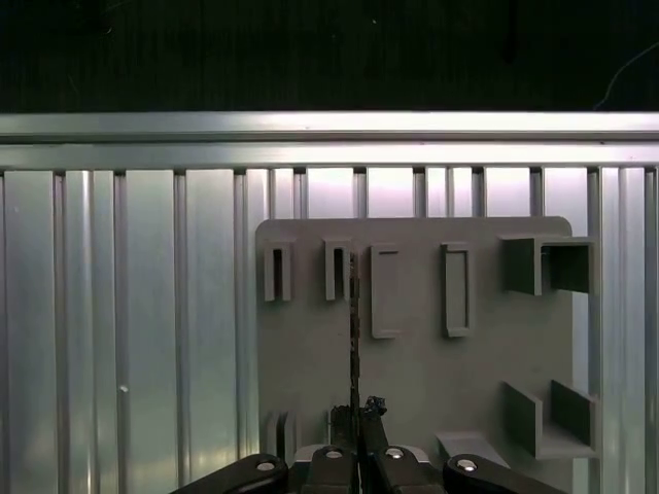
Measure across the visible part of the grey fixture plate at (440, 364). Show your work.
True span ~ 20.4 cm
Edges: (258, 354), (570, 354)
Apparent span = 570 - 258 = 312 px
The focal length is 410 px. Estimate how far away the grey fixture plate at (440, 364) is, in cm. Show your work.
Depth = focal length * true span / apparent span = 410 * 20.4 / 312 = 26.8 cm
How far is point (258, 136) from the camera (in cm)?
26.7
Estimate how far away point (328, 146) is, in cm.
26.8
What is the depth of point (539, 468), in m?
0.267
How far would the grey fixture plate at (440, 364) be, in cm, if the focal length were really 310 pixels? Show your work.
Depth = focal length * true span / apparent span = 310 * 20.4 / 312 = 20.3 cm
